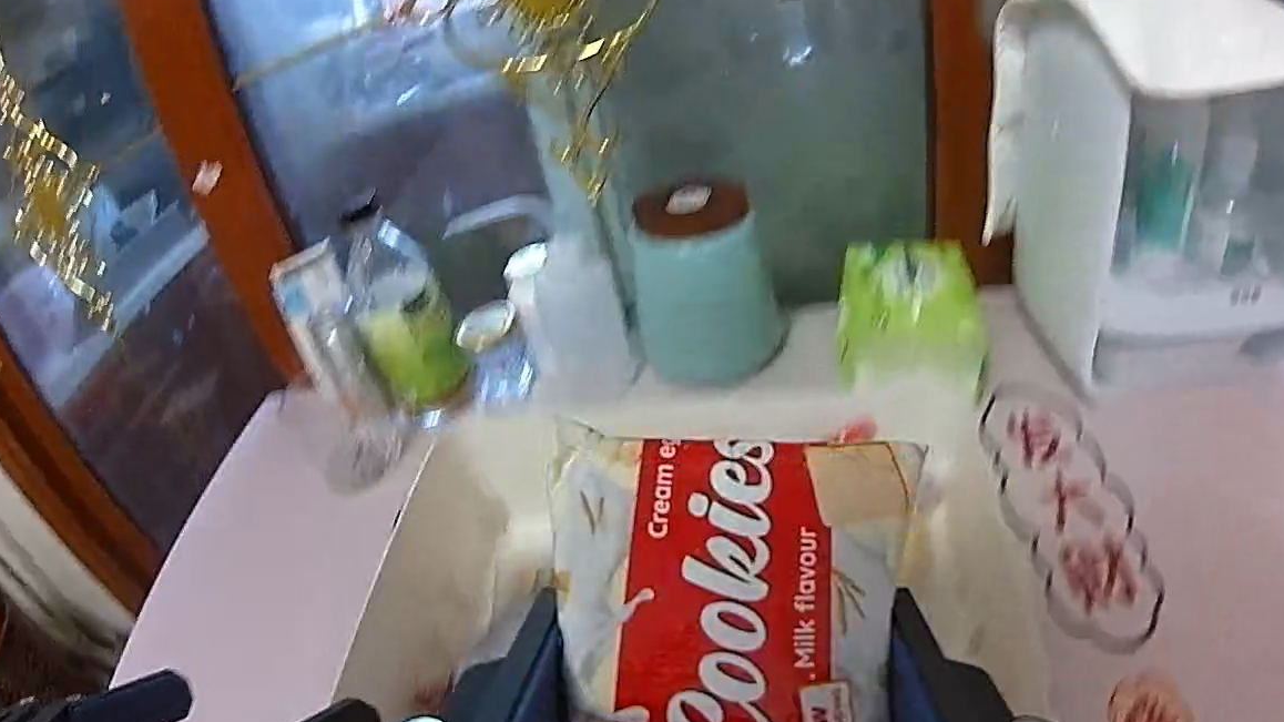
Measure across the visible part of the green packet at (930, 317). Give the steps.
Real size ≈ 10.6 cm
Opposite edges: (839, 317), (984, 317)
Size in the image = 984 − 839 = 145 px
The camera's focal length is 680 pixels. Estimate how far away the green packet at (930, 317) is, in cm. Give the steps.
Depth = focal length × real size / size in the image = 680 × 10.6 / 145 = 49.7 cm
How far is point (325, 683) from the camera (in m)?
0.367
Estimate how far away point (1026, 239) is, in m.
0.481
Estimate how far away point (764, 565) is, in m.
0.103
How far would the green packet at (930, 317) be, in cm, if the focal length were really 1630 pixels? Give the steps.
Depth = focal length × real size / size in the image = 1630 × 10.6 / 145 = 119.2 cm
